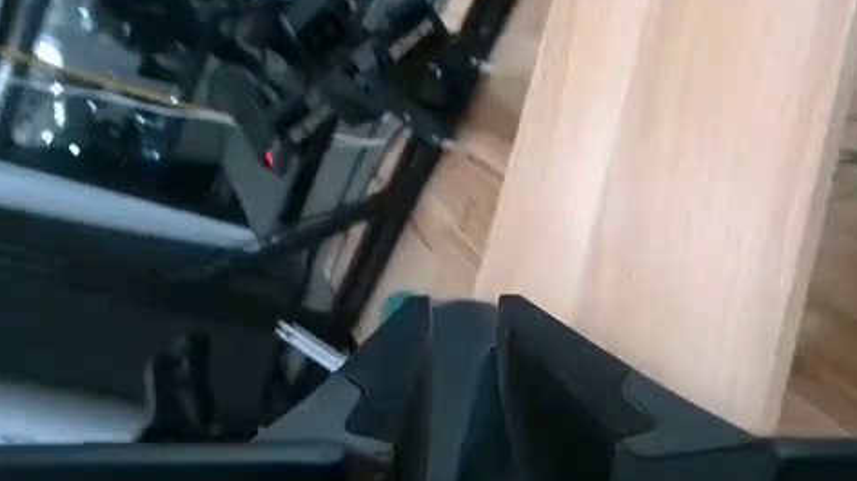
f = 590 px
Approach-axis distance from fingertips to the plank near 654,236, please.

Around 16.8 cm.

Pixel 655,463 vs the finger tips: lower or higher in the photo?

Lower.

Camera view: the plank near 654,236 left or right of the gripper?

Right.

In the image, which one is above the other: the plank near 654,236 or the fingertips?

The plank near 654,236.

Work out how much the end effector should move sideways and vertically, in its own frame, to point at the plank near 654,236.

Right 10.5 cm, down 5.2 cm.

